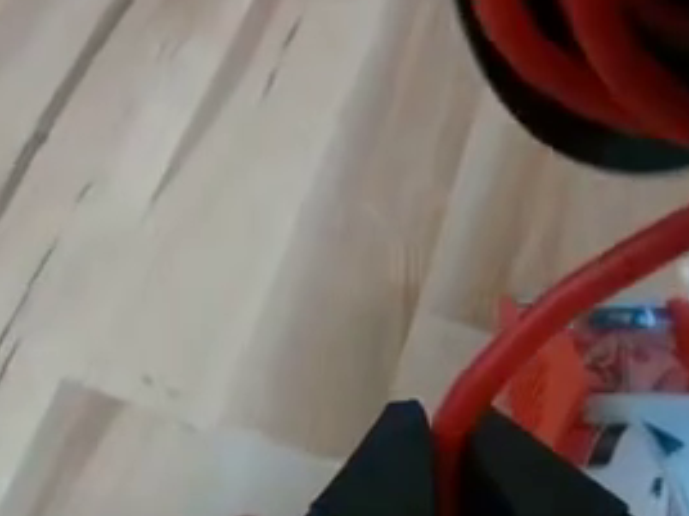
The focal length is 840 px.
In this image, the depth of the spot at column 152, row 391 is roughly 0.229 m.
The distance from the camera to the spot at column 232, row 306 comes out to 0.244 m.
The z-distance from the camera to the spot at column 497, row 229 is 0.268 m.
Ranking the spot at column 199, row 355 and the spot at column 1, row 55 by depth, the farther comes out as the spot at column 1, row 55.
From the lens, the spot at column 201, row 124 is about 0.272 m away.
The image puts the spot at column 302, row 360 at a depth of 0.239 m.
As the crow flies, the spot at column 201, row 124 to the spot at column 302, row 360 is 0.087 m.
